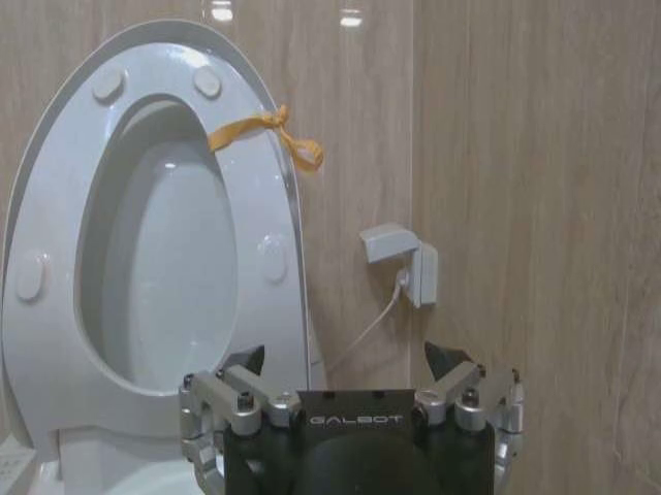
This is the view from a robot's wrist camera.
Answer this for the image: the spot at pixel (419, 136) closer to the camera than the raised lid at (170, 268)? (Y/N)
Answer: N
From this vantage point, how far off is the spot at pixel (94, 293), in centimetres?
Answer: 42.7 cm.
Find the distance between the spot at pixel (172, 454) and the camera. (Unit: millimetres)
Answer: 433 mm or so.
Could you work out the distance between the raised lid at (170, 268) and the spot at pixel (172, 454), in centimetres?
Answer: It's about 19.3 cm.
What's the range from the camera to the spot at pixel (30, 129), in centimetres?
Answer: Depth: 69.6 cm.
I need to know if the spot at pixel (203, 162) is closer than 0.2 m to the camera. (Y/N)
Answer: N
